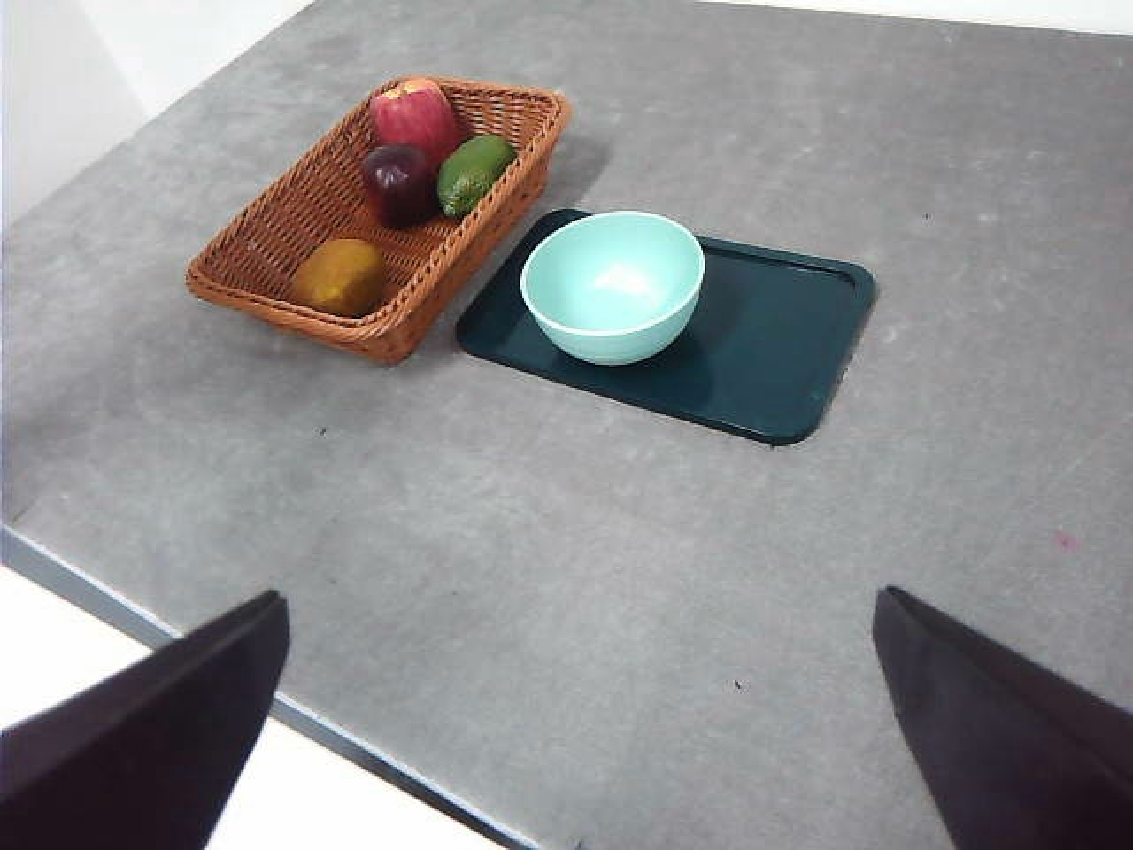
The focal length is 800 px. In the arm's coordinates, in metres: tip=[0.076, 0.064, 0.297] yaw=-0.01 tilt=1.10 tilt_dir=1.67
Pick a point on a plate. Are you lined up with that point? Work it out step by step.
Plate: at (779, 339)
Where the gripper would land, going straight down: below the image
Error right in the image ≈ 0.080 m
Error up in the image ≈ 0.338 m
Image right, in the arm's axes = (cos(yaw), sin(yaw)) = (cos(-0.01), sin(-0.01)) = (1.000, -0.010)
Image up, in the arm's axes = (-sin(yaw), cos(yaw)) = (0.010, 1.000)
Move = error right × image right + error up × image up = 0.080 × (1.000, -0.010) + 0.338 × (0.010, 1.000) = (0.083, 0.337) m
Target = tip + move = (0.076, 0.064) + (0.083, 0.337) = (0.159, 0.401) m
Length of the move = √(0.083² + 0.337²) = 0.347 m
Lined up (within 0.02 m)? 0.347 ≥ 0.02, so no
